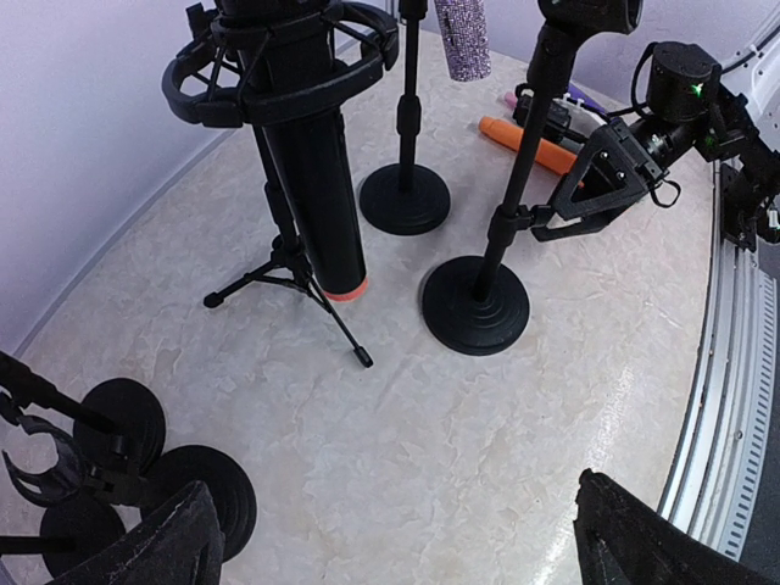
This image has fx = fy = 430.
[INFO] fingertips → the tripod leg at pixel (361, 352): 31.2 cm
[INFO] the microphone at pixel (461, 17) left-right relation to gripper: Right
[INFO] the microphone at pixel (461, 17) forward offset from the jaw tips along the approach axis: 28.6 cm
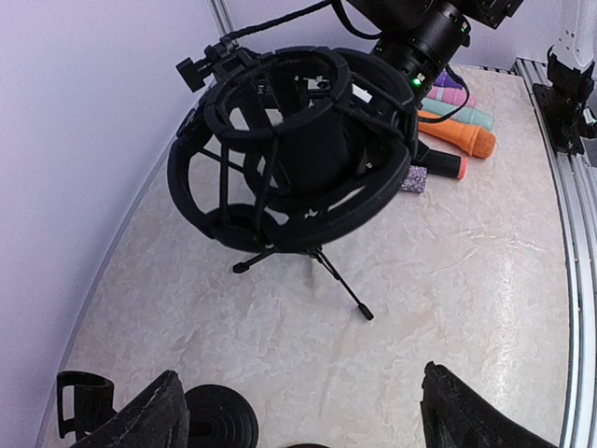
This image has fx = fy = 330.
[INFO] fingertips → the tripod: 32.3 cm
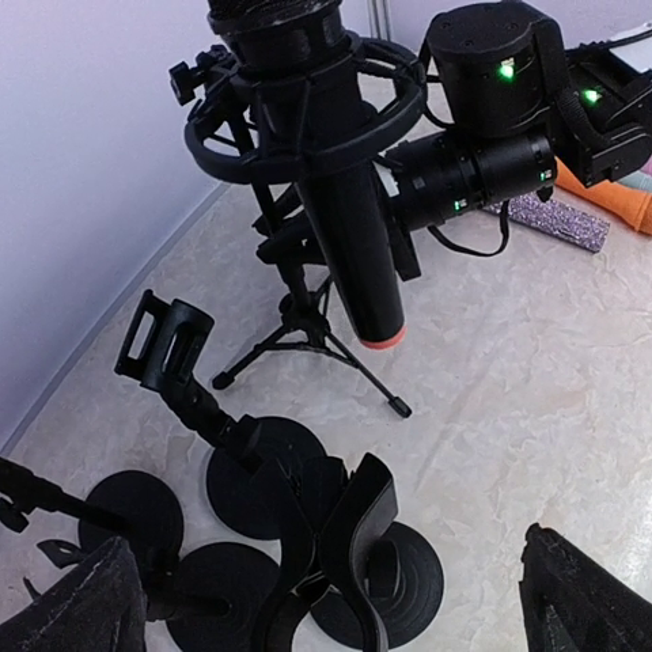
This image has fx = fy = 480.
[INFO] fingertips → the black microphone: 15.3 cm
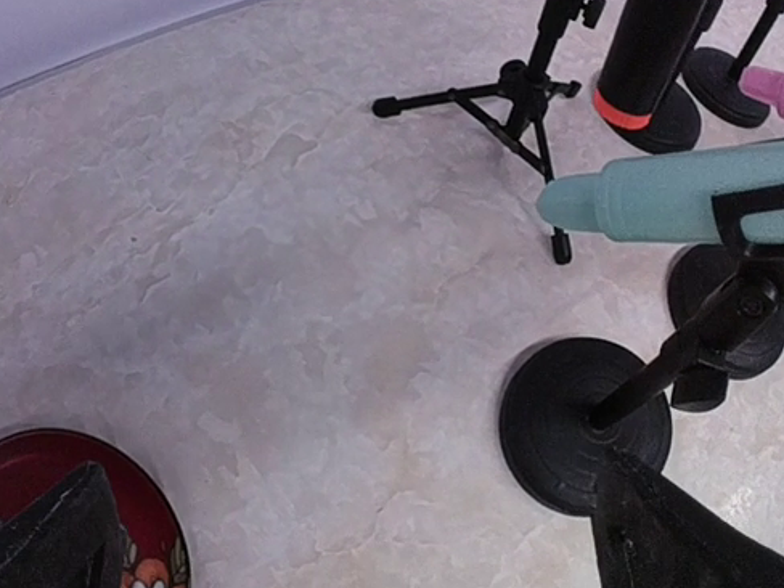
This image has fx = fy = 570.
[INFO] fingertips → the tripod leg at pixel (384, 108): 37.6 cm
